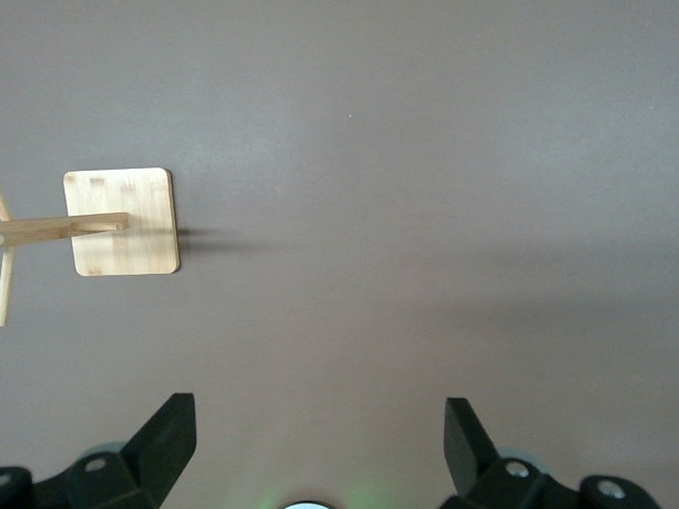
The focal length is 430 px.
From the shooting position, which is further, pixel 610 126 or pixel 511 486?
pixel 610 126

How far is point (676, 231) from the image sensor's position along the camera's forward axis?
62.7 cm

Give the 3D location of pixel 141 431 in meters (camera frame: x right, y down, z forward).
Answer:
(-0.057, 0.051, 0.122)

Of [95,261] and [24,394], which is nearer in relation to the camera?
[95,261]

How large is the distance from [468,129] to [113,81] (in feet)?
1.721

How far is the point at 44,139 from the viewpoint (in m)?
0.644

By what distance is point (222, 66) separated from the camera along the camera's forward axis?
61.8 centimetres

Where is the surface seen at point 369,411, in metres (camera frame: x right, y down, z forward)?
(0.049, 0.255, 0.686)

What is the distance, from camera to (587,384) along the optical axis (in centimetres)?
66.6

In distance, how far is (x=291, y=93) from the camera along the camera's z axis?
24.40 inches

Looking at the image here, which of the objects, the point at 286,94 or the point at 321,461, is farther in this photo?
the point at 321,461

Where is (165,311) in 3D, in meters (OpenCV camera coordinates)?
(-0.276, 0.091, 0.676)

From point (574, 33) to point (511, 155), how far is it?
186 millimetres

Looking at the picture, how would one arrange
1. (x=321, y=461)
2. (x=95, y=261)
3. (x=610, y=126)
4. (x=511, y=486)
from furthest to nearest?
(x=321, y=461) > (x=95, y=261) > (x=610, y=126) > (x=511, y=486)

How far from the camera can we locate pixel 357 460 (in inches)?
27.55

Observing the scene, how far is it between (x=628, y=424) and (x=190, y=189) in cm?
79.1

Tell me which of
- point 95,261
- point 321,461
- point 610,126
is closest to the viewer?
point 610,126

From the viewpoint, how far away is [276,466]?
27.87 inches

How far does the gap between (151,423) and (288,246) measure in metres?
0.526

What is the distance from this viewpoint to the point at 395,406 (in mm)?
683

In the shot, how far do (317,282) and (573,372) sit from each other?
433mm

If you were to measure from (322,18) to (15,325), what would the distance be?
26.73 inches

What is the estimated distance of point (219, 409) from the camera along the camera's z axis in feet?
2.287
